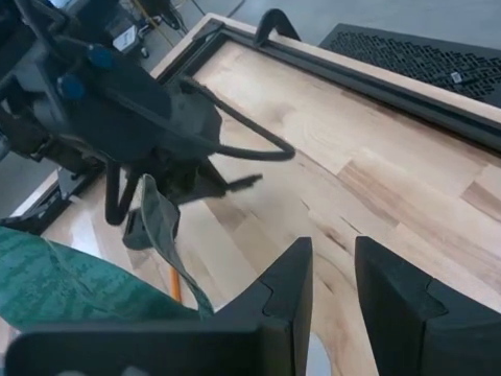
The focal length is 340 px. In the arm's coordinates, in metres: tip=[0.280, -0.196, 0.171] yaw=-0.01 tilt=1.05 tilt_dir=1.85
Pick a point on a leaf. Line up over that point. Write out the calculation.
Leaf: pixel (45, 283)
Going straight down, the gripper lands at: (430, 349)
Error right in the image ≈ -0.156 m
Error up in the image ≈ 0.011 m
Image right, in the arm's axes = (cos(yaw), sin(yaw)) = (cos(-0.01), sin(-0.01)) = (1.000, -0.010)
Image up, in the arm's axes = (-sin(yaw), cos(yaw)) = (0.010, 1.000)
Move = error right * image right + error up * image up = -0.156 * (1.000, -0.010) + 0.011 * (0.010, 1.000) = (-0.156, 0.013) m
Goal = tip + move = (0.280, -0.196) + (-0.156, 0.013) = (0.124, -0.183) m
Length of the move = sqrt((-0.156)^2 + 0.013^2) = 0.157 m
Lined up before moving (within 0.02 m)? 0.157 >= 0.02, so no
